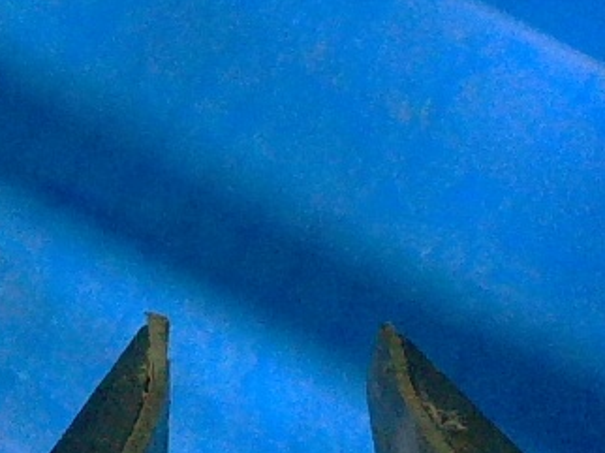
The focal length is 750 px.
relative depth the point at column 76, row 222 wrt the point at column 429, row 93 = -4.3 cm
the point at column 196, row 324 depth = 26.1 cm
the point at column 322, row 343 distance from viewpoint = 26.9 cm
